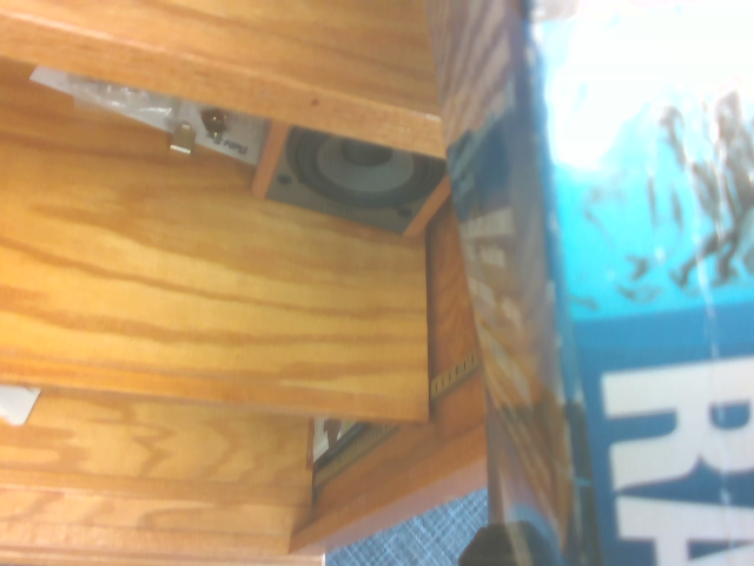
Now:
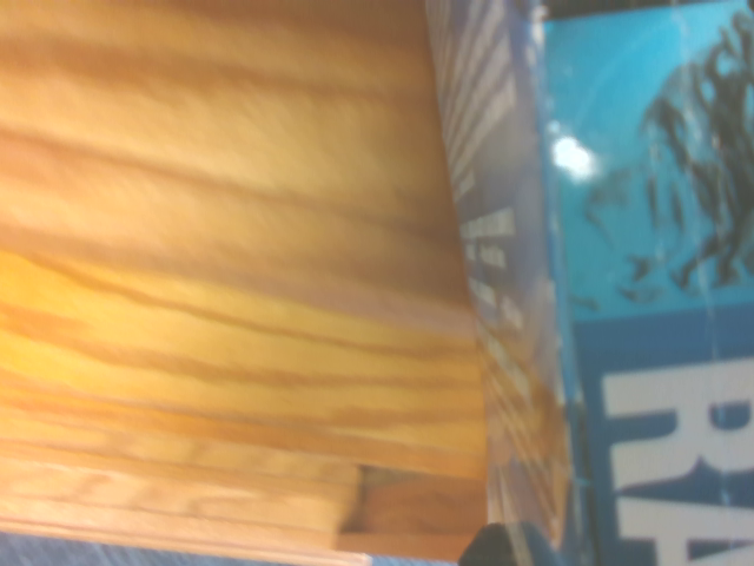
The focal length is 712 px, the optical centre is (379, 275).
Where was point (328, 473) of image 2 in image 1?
[281, 478]
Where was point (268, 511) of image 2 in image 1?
[223, 519]
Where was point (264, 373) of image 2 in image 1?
[215, 334]
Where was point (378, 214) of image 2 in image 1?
[306, 37]
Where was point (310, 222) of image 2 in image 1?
[254, 38]
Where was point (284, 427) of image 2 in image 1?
[237, 381]
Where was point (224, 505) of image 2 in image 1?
[179, 516]
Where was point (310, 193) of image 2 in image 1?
[252, 20]
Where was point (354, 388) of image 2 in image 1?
[300, 345]
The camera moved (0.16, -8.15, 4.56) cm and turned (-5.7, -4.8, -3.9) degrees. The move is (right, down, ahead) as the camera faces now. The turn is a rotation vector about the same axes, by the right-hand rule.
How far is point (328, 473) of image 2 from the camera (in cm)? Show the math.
Match in image 1: (281, 478)
Lens distortion: small
Without the rotation = (281, 478) rotated by (5.7, 4.8, 3.9) degrees = (332, 397)
Parallax in y = 397 - 473 = -76 px
Pixels from centre = 397 - 275 = 122 px
Depth = (focal length * move down - pixels from centre * move ahead) / parallax = (712 * (-8.15) - 122 * 4.56) / (-76) = (-5802.8 - 556.32) / (-76) = -6359.12 / (-76) = 83.7 cm
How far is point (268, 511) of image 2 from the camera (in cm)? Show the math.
Match in image 1: (223, 519)
Lens distortion: small
Without the rotation = (223, 519) rotated by (5.7, 4.8, 3.9) degrees = (275, 431)
Parallax in y = 431 - 511 = -80 px
Pixels from centre = 431 - 275 = 156 px
Depth = (focal length * move down - pixels from centre * move ahead) / parallax = (712 * (-8.15) - 156 * 4.56) / (-80) = (-5802.8 - 711.36) / (-80) = -6514.16 / (-80) = 81.4 cm
